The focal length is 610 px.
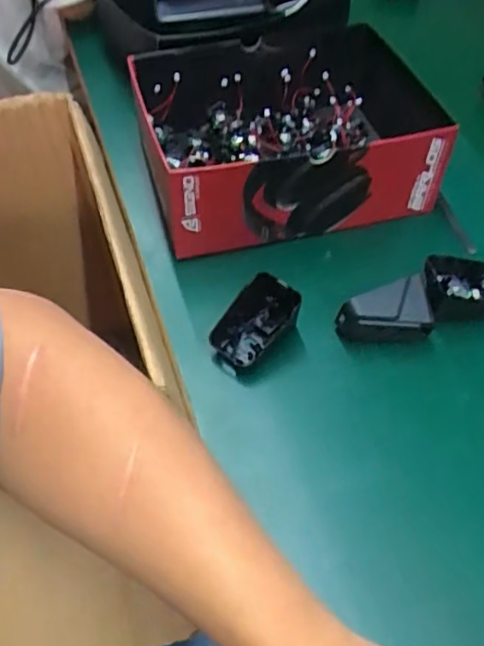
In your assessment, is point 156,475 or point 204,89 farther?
point 204,89

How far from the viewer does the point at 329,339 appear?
1.554 ft

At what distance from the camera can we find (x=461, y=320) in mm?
472

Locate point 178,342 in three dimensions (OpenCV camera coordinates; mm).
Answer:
(-50, 15, 479)

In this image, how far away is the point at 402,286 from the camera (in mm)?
446

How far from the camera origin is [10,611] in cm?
39.2

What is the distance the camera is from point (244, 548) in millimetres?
305

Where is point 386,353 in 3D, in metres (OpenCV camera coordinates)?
(0.108, 0.023, 0.461)

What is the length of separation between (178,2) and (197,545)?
22.78 inches

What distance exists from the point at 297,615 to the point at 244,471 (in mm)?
126

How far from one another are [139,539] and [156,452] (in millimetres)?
43

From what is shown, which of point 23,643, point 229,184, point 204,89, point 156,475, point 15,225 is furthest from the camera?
point 15,225

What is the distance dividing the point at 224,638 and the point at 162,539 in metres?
0.06

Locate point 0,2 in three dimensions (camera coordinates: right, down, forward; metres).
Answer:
(-0.270, -0.358, 0.688)

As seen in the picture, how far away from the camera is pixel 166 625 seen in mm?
418

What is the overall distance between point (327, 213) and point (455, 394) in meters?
0.18

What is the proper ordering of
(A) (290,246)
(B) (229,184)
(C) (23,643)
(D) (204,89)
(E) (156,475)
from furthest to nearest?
(D) (204,89) → (A) (290,246) → (B) (229,184) → (C) (23,643) → (E) (156,475)

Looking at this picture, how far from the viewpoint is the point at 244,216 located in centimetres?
50.5

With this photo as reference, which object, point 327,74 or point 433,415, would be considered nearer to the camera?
point 433,415

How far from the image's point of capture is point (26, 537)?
15.49 inches

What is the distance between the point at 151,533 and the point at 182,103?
0.43 m

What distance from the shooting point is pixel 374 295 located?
44.4 cm
